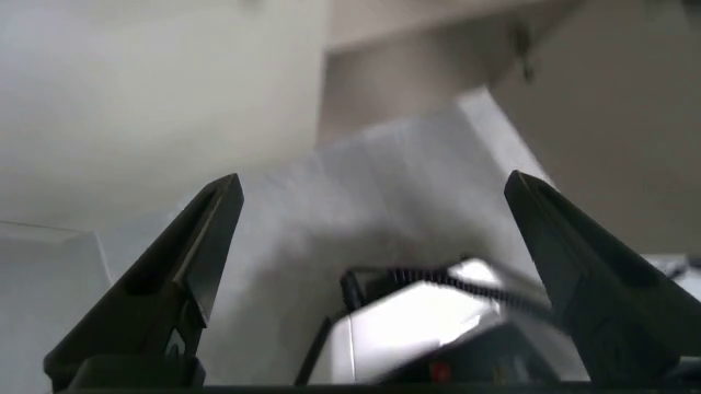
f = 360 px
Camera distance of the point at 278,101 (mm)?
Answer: About 400 millimetres.
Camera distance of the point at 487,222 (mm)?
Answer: About 794 millimetres.
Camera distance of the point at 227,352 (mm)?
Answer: About 682 millimetres.
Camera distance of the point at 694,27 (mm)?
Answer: About 391 millimetres.
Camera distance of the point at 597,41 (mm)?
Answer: About 486 millimetres.
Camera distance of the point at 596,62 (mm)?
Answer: About 501 millimetres.
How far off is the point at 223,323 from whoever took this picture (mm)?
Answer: About 687 millimetres.
